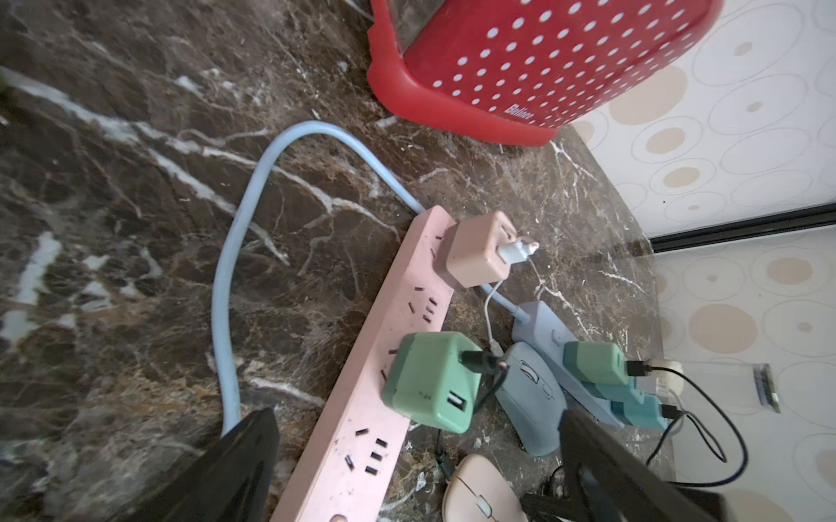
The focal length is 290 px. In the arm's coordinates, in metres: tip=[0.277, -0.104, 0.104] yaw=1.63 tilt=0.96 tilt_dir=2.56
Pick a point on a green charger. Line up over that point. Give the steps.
Green charger: at (431, 388)
Where the gripper would land: (306, 390)
Offset right in the picture ≈ 0.031 m
Offset up in the picture ≈ 0.005 m
Picture right, in the arm's axes = (cos(yaw), sin(yaw)) = (cos(1.63), sin(1.63)) = (-0.059, 0.998)
Picture up, in the arm's axes = (-sin(yaw), cos(yaw)) = (-0.998, -0.059)
Move = offset right * picture right + offset up * picture up = 0.031 * (-0.059, 0.998) + 0.005 * (-0.998, -0.059) = (-0.007, 0.031) m
Goal = tip + move = (0.277, -0.104) + (-0.007, 0.031) = (0.270, -0.073) m
Distance to move = sqrt((-0.007)^2 + 0.031^2) = 0.032 m
Lined up before the move (within 0.02 m)? 0.032 >= 0.02, so no
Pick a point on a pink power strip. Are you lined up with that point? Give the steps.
Pink power strip: at (341, 477)
Where the gripper would land: (306, 390)
Offset right in the picture ≈ 0.009 m
Offset up in the picture ≈ -0.036 m
Picture right, in the arm's axes = (cos(yaw), sin(yaw)) = (cos(1.63), sin(1.63)) = (-0.059, 0.998)
Picture up, in the arm's axes = (-sin(yaw), cos(yaw)) = (-0.998, -0.059)
Move = offset right * picture right + offset up * picture up = 0.009 * (-0.059, 0.998) + (-0.036) * (-0.998, -0.059) = (0.035, 0.011) m
Goal = tip + move = (0.277, -0.104) + (0.035, 0.011) = (0.312, -0.093) m
Distance to move = sqrt(0.035^2 + 0.011^2) = 0.037 m
Lined up (within 0.02 m)? 0.037 >= 0.02, so no
